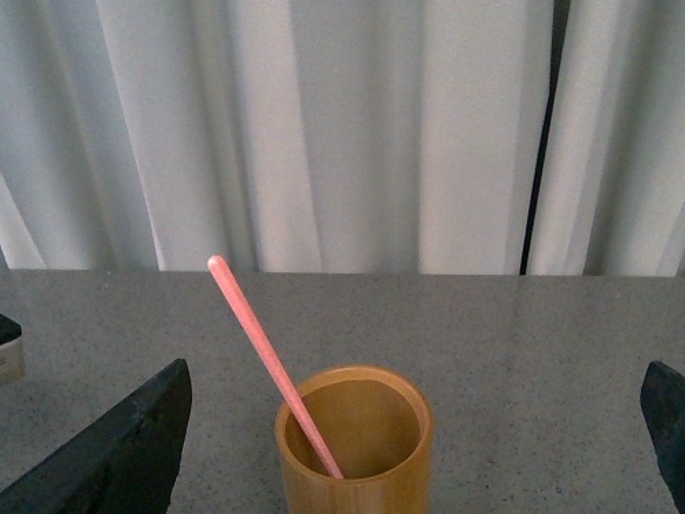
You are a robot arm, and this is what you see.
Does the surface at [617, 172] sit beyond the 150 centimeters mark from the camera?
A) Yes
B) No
B) No
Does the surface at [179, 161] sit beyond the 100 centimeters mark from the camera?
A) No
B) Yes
A) No
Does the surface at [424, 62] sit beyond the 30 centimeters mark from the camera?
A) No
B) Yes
B) Yes
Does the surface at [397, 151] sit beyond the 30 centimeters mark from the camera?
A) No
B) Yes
B) Yes
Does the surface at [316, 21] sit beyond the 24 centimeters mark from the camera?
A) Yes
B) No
A) Yes
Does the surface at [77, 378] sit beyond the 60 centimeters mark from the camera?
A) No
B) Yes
A) No
